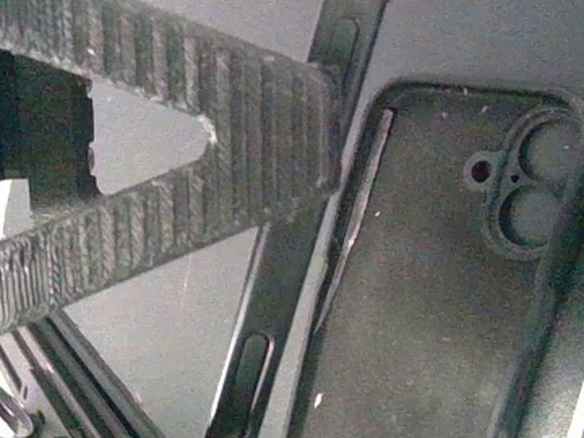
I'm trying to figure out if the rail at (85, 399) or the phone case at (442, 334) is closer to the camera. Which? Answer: That's the phone case.
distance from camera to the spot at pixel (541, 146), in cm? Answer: The camera is 18.0 centimetres from the spot at pixel (541, 146).
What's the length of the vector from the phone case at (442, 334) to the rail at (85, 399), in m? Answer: Approximately 0.262 metres.
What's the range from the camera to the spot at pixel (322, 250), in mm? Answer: Looks like 238 millimetres.
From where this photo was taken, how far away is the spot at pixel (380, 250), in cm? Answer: Maybe 21.7 centimetres.
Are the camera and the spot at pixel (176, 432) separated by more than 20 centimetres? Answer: yes
